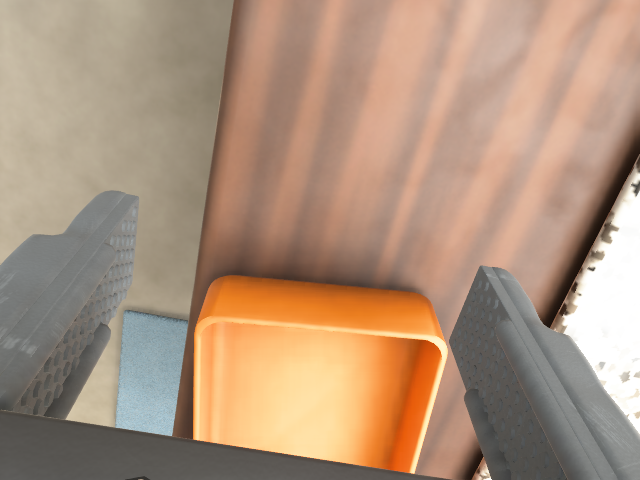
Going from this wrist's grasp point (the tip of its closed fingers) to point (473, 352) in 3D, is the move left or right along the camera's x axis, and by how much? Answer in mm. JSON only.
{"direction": "right", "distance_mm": 45}

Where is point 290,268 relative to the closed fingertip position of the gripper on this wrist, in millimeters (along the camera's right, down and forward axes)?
(-9, 3, 81)

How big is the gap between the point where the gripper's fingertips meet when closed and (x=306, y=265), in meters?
0.08

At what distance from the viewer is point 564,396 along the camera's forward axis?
0.10m

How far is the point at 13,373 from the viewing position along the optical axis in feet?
0.26

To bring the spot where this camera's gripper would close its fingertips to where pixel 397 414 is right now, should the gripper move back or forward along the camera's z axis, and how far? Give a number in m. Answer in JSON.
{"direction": "forward", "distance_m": 0.114}

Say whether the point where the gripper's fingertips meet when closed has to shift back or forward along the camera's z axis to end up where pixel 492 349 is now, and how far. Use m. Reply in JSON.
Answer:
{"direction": "back", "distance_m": 0.020}

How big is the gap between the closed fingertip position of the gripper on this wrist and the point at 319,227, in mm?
73

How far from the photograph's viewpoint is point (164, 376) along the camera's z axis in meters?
1.19

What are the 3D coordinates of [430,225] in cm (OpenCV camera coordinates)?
(4.6, -0.6, 22.5)

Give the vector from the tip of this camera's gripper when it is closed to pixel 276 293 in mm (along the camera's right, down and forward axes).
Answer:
(-14, 13, 68)

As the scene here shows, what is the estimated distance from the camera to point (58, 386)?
10.5cm

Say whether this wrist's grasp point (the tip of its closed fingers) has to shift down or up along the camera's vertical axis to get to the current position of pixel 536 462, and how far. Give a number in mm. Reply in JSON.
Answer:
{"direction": "down", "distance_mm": 35}

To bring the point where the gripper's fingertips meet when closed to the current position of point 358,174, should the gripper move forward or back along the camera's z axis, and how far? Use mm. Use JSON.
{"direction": "forward", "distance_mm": 61}

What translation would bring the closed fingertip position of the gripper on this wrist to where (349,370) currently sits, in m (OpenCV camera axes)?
(0.018, 0.053, 0.103)

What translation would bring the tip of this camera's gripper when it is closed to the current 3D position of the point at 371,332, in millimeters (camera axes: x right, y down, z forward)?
(24, 26, 53)

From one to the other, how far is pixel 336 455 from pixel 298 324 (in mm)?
113

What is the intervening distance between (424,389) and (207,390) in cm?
9.7

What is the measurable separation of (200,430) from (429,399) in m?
0.10

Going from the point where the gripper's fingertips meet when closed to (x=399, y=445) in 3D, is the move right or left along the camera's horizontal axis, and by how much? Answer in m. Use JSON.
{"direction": "right", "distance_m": 0.043}
